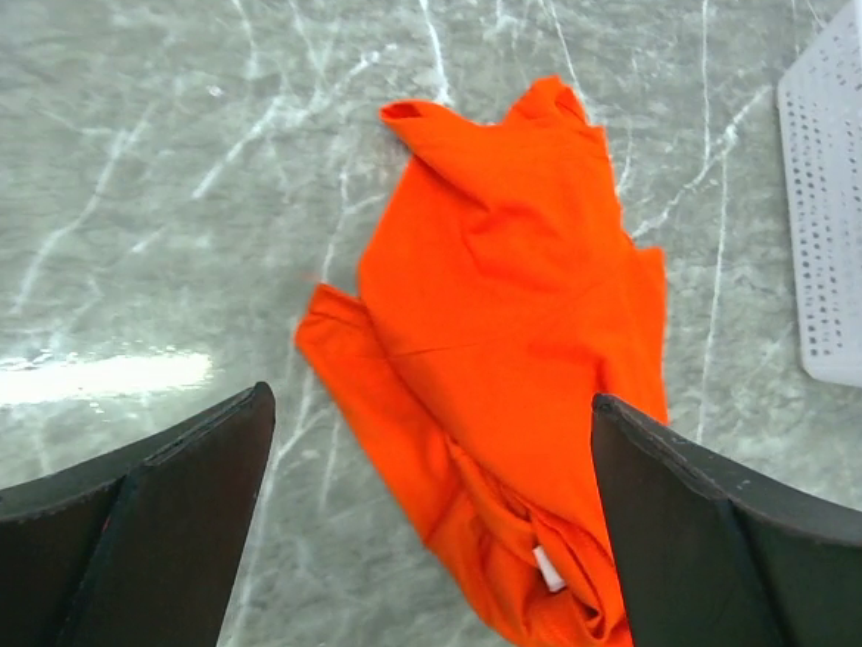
(1) To slide the white basket @ [853, 96] away from the centre of the photo, which side of it should you push on, left or right?
Solution: Left
(2) Relative to the white basket @ [853, 96], is the camera's pointing error a rightward one?
Solution: No
